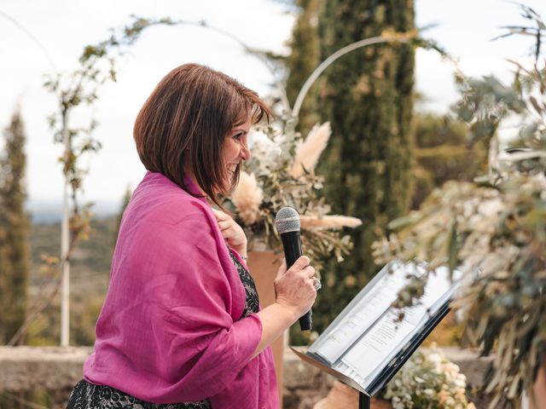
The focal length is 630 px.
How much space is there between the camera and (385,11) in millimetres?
5324

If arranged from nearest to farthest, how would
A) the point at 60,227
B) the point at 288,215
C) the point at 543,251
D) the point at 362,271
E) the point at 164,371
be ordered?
the point at 543,251 → the point at 164,371 → the point at 288,215 → the point at 362,271 → the point at 60,227

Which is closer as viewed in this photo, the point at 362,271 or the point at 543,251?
the point at 543,251

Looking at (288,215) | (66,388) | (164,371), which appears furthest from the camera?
(66,388)

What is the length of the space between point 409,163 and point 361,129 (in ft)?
1.67

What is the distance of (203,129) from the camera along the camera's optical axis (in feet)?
5.12

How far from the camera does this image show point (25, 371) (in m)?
3.63

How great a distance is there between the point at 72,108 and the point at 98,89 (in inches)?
9.0

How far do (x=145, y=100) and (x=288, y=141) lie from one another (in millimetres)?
1195

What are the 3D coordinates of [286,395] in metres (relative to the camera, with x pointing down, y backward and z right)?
(1.12, -3.72, 0.08)

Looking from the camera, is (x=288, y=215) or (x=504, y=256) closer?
(x=504, y=256)

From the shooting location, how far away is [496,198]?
1.04 m

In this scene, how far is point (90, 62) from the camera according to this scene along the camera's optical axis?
387cm

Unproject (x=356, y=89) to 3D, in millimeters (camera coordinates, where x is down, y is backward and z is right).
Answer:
(-966, -5305, 695)

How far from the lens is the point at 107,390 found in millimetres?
1583

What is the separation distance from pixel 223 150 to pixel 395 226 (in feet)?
2.11

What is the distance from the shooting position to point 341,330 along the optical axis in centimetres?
204

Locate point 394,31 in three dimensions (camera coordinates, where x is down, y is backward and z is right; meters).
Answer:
(-1.44, -5.28, 1.01)

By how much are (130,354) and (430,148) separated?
13.1 m

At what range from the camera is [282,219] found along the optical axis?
1803 millimetres

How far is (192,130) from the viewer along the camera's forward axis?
61.1 inches

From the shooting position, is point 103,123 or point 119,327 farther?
point 103,123

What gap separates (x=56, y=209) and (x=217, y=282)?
6.50 metres
